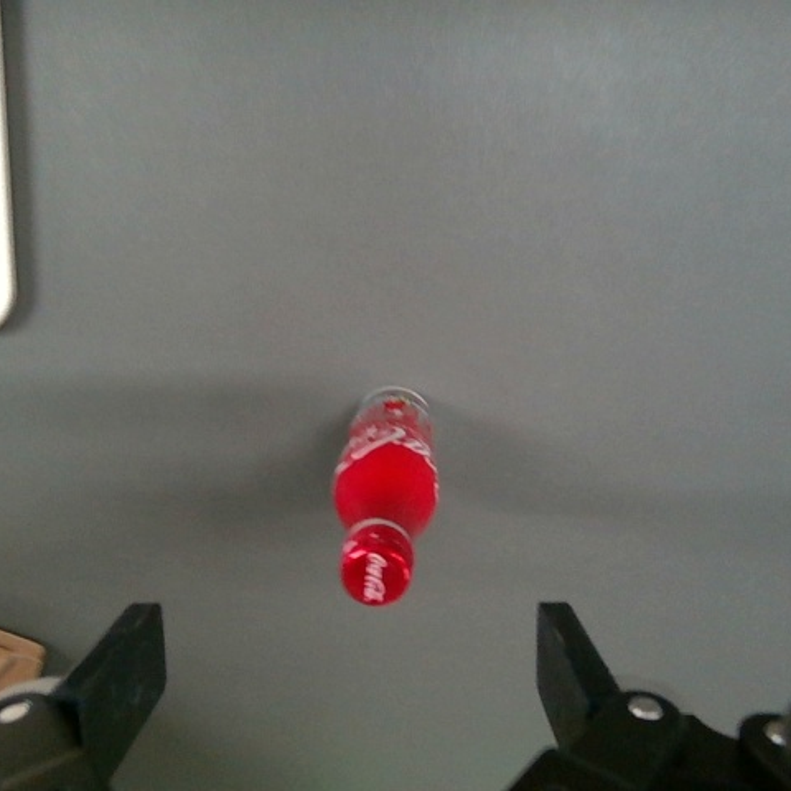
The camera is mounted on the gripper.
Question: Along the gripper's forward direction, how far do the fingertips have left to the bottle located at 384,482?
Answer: 4.9 in

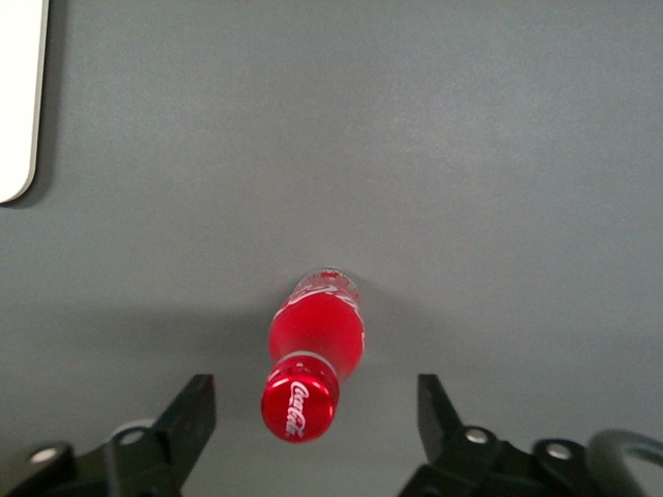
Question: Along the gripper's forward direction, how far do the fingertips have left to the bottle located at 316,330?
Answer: 1.0 in

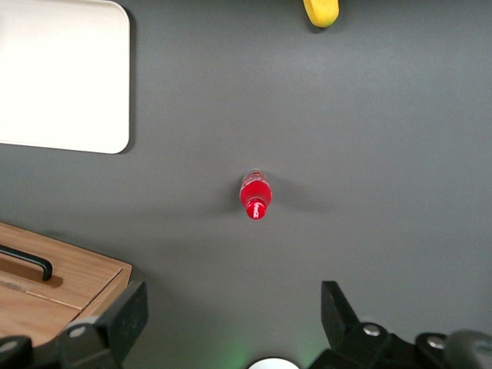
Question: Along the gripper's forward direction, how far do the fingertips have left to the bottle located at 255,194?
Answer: 11.1 in

